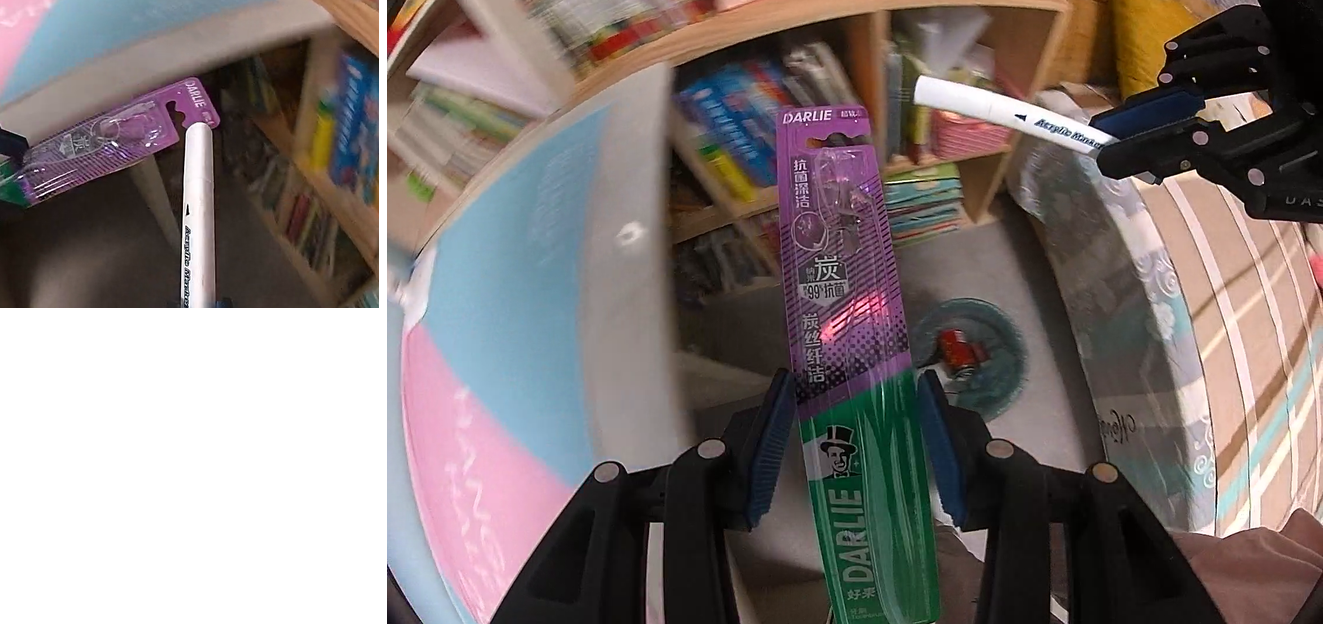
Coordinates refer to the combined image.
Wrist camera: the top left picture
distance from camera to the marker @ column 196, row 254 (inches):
5.1
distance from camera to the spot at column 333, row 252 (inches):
31.9
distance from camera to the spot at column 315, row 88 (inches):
21.4
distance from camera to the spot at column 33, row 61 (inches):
14.5
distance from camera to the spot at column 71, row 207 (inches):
44.6
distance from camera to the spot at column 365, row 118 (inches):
20.4
